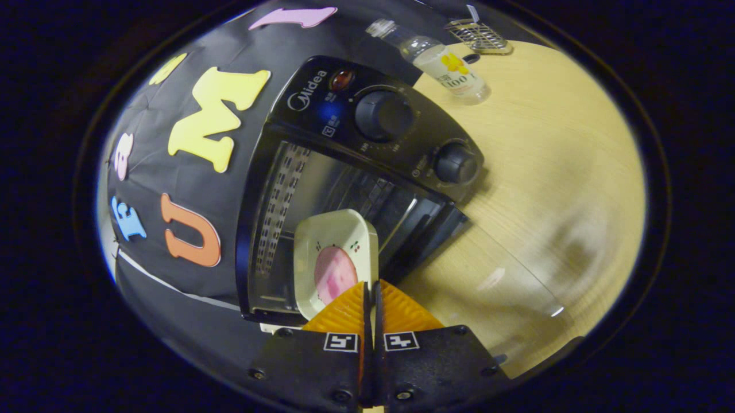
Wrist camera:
Quick sanity check: point column 399, row 333 more than 5 centimetres out from the camera?
Yes

Quick sanity check: point column 424, row 119 more than 20 centimetres out from the camera?
No

Quick sanity check: the cream plate seen at column 335, row 230 more than 41 centimetres out from the camera?
No

Quick sanity check: point column 479, row 88 more than 10 centimetres out from the camera?
Yes

Quick sanity check: point column 343, row 275 more than 22 centimetres out from the camera?
No

